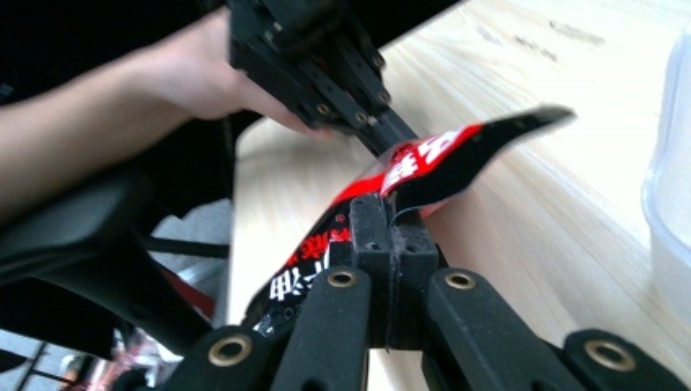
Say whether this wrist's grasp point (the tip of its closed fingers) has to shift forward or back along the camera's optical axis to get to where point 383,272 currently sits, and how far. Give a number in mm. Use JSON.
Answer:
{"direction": "back", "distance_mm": 33}

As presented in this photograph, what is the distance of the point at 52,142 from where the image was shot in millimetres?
260

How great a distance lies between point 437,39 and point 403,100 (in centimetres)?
8.3

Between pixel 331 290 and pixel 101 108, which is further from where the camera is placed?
pixel 101 108

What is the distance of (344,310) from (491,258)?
124 mm

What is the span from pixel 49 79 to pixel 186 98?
93.6cm

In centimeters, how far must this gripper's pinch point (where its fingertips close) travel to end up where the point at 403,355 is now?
7.7

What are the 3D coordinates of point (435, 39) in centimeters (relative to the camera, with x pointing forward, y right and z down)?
(31.9, 8.3, -14.2)

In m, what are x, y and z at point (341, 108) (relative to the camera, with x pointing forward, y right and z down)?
(0.196, -0.001, -0.049)

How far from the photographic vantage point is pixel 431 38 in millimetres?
326

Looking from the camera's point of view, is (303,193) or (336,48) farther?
(303,193)

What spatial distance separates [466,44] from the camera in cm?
29.0

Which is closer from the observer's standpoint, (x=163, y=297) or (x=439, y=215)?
(x=439, y=215)

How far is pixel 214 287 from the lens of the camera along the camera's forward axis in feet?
3.76

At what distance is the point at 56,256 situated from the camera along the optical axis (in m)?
0.26

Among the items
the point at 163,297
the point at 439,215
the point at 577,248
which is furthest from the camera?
the point at 163,297

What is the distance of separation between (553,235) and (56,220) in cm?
33.6

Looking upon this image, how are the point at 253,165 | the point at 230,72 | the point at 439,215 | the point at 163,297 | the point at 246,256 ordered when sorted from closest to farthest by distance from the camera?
the point at 439,215 < the point at 230,72 < the point at 246,256 < the point at 253,165 < the point at 163,297

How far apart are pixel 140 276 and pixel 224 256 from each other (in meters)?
0.91

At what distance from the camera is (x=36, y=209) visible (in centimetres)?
28.6

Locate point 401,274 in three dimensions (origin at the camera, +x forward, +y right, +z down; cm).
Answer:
(7.8, 1.3, 1.7)

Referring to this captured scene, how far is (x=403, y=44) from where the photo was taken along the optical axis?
0.34 metres

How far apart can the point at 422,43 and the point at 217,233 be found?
1.11 meters

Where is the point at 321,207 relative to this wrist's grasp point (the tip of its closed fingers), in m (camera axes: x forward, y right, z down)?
(0.132, -0.024, -0.001)

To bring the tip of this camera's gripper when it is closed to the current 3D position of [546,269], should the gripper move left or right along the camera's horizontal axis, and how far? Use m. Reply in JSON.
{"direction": "right", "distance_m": 0.077}

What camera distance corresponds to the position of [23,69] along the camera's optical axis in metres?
0.87

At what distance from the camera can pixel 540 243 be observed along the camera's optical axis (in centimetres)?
15.9
